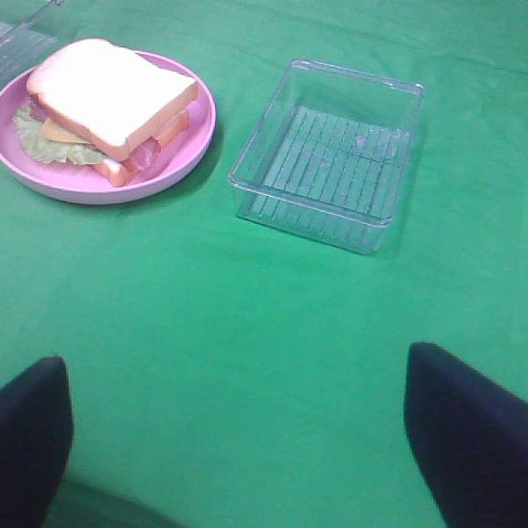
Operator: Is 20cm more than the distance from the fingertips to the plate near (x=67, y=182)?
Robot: no
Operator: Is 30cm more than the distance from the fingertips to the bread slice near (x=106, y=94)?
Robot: no
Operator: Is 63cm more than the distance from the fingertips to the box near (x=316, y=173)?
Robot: yes
